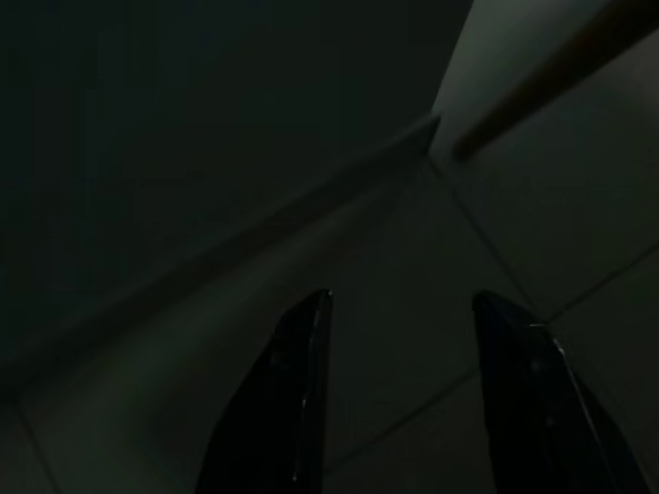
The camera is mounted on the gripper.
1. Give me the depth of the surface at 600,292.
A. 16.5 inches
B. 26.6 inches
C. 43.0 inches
B
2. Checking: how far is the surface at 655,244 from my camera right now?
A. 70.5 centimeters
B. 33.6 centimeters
A
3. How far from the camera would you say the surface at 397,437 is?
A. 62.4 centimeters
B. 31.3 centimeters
A
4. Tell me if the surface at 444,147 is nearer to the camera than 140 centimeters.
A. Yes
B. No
A
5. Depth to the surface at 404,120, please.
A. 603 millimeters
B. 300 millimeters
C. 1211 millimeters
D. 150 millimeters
A
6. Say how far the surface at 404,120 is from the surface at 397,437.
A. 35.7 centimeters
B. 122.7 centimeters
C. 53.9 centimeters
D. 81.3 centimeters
A
